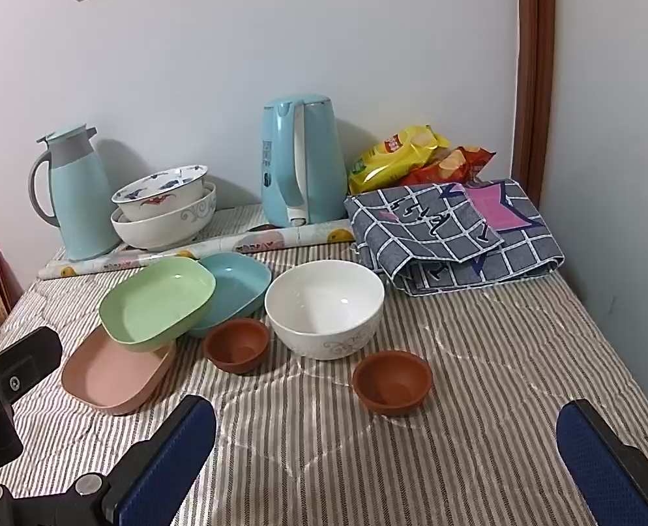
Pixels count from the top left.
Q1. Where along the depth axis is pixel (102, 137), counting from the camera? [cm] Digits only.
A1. 69.5

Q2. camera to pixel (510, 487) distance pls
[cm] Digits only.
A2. 25.8

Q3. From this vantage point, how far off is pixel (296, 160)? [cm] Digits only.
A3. 57.4

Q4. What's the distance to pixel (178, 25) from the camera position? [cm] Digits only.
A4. 60.2

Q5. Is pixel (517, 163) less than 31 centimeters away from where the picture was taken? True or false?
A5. false

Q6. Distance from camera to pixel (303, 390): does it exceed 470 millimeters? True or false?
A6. false

